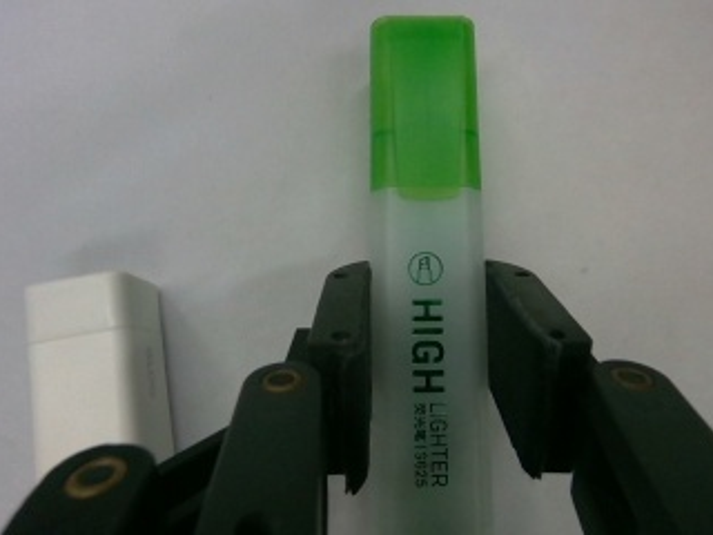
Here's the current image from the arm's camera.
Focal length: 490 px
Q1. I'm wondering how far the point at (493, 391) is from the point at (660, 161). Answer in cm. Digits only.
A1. 8.0

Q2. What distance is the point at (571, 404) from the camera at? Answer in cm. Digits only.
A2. 7.0

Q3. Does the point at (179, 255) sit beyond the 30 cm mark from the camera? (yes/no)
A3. no

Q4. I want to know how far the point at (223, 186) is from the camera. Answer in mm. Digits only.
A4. 122

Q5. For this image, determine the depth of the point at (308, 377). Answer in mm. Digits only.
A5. 68

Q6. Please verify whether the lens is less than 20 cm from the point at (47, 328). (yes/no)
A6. yes

